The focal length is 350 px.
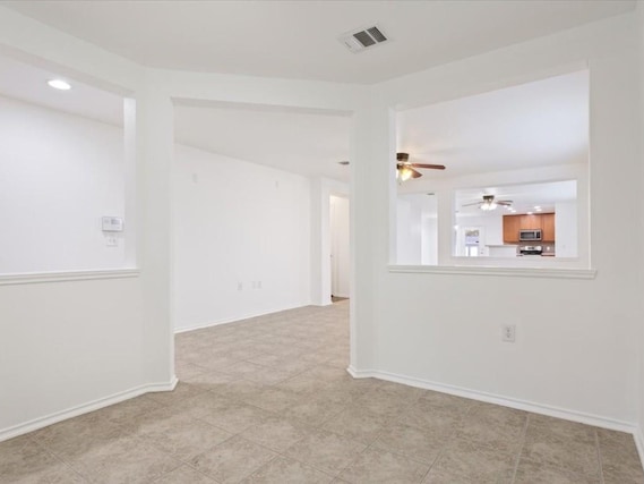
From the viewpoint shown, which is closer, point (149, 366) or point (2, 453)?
point (2, 453)

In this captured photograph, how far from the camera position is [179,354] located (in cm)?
364

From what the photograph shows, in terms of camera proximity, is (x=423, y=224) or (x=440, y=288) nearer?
(x=440, y=288)

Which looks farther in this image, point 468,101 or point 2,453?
point 468,101

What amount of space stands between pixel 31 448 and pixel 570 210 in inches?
491

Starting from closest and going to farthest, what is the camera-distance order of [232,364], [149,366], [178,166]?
[149,366]
[232,364]
[178,166]

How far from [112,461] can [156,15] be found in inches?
101

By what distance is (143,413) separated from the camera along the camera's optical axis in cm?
234

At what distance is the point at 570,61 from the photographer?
231cm

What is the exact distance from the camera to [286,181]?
257 inches

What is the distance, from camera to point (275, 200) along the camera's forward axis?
6.27 metres

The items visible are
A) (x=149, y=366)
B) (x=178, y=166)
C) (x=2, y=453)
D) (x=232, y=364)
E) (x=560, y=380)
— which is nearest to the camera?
(x=2, y=453)

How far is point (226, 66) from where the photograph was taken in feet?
9.11

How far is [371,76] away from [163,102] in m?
1.71

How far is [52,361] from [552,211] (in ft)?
47.6

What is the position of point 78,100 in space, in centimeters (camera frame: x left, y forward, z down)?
(232, 332, -135)

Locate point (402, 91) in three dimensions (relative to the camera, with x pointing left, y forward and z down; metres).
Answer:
(-0.67, 2.97, -1.26)

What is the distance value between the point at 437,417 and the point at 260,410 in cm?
117

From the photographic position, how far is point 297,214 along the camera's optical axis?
6.74m

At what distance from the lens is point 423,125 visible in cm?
425

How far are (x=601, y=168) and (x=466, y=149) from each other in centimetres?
324

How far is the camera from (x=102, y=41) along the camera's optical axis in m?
2.43

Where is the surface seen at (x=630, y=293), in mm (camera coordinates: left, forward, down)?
(-1824, 2110, 300)
